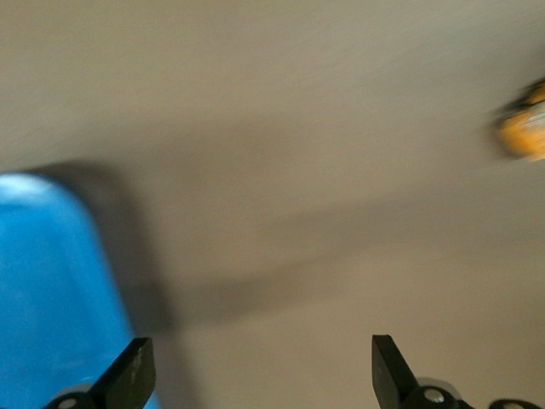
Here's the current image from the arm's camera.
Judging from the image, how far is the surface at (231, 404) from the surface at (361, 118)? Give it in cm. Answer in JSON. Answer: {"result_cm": 22.0}
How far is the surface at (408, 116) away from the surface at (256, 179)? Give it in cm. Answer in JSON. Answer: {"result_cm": 9.7}
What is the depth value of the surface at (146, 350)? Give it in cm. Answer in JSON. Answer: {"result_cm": 14.3}
